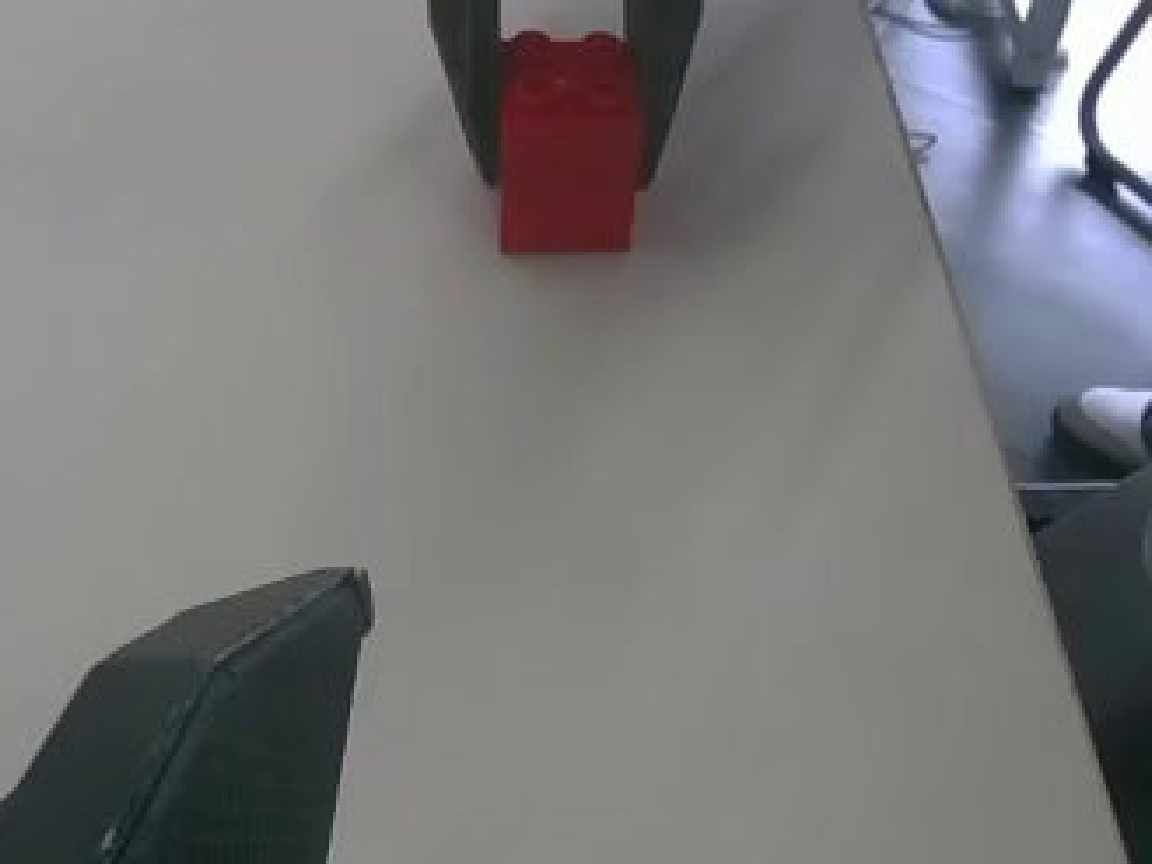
As far as I can tell, the red cube is 29.6 centimetres from the camera.
Physically, the red cube is about 4.7 centimetres in length.
The width of the red cube is 3.0 centimetres.
